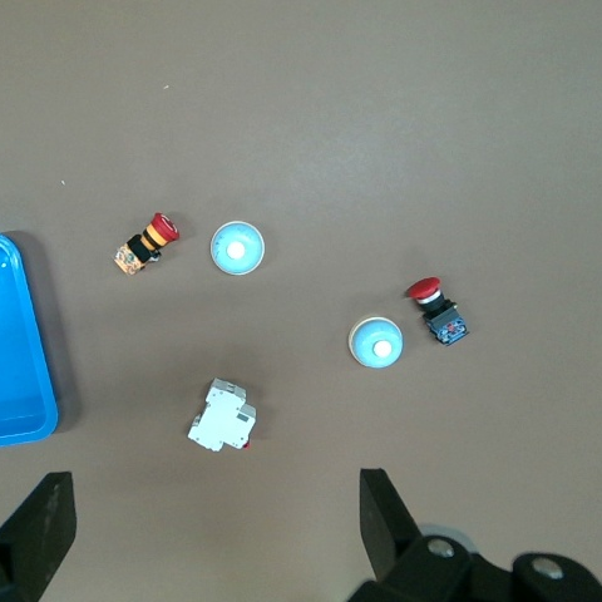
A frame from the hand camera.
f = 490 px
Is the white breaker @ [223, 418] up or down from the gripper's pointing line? down
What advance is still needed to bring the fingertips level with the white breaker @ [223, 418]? about 16.4 inches
